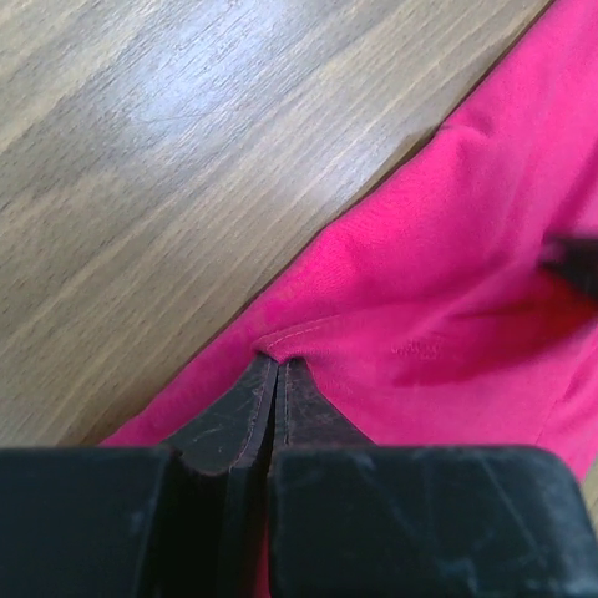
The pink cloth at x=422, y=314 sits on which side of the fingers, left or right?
Right.

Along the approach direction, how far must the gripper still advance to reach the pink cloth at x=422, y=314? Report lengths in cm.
3.7 cm.

